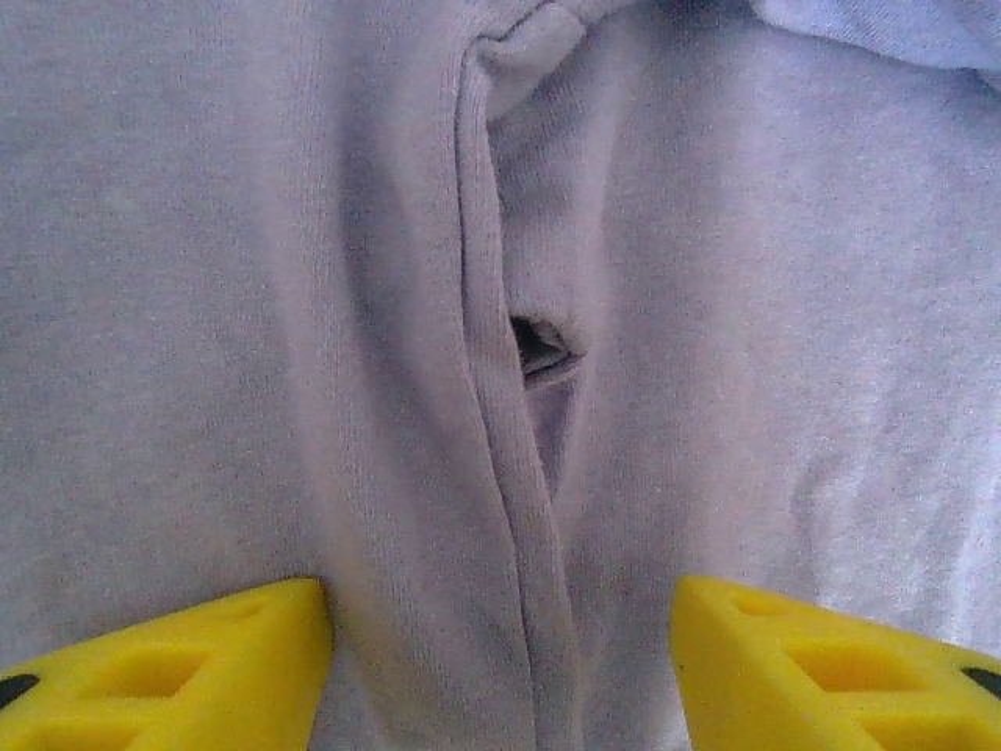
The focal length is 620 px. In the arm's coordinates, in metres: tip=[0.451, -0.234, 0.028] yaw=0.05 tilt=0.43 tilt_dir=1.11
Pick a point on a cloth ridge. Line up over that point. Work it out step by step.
Cloth ridge: at (501, 440)
Spot straight below the gripper: (490, 597)
Gap right in the image ~ 0.001 m
Gap up in the image ~ 0.025 m
Image right, in the arm's axes = (cos(yaw), sin(yaw)) = (cos(0.05), sin(0.05)) = (0.999, 0.050)
Image up, in the arm's axes = (-sin(yaw), cos(yaw)) = (-0.050, 0.999)
Move = gap right * image right + gap up * image up = 0.001 * (0.999, 0.050) + 0.025 * (-0.050, 0.999) = (0.000, 0.025) m
Target = tip + move = (0.451, -0.234) + (0.000, 0.025) = (0.451, -0.209) m
Length of the move = sqrt(0.000**2 + 0.025**2) = 0.025 m
Lined up already (within 0.02 m)? 0.025 >= 0.02, so no
